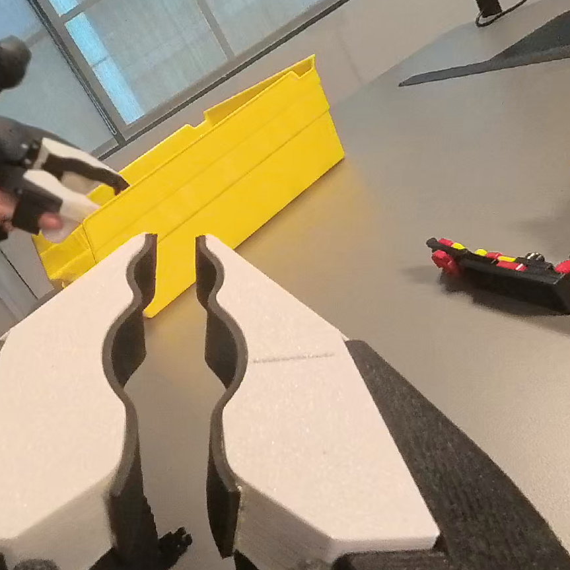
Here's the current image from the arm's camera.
Prompt: Which lies at the greater depth: point (422,19) or point (563,59)?
Response: Point (422,19) sits farther back.

Prompt: Can you tell how much farther the camera is from point (10,165) than from point (315,568)? Measure in cm.
Response: 35.9 centimeters behind.

Prompt: If you stretched a string from point (526,284) straight to point (335,139), how long would it be? Measure in cm.
Response: About 34.9 centimeters.

Prompt: Need depth of point (526,284) from the camera. Measure in cm.
Response: 23.2 centimeters from the camera.

Prompt: What distance is there between point (563,59) and point (422,19)? Measure in cm.
Response: Roughly 300.6 centimeters.

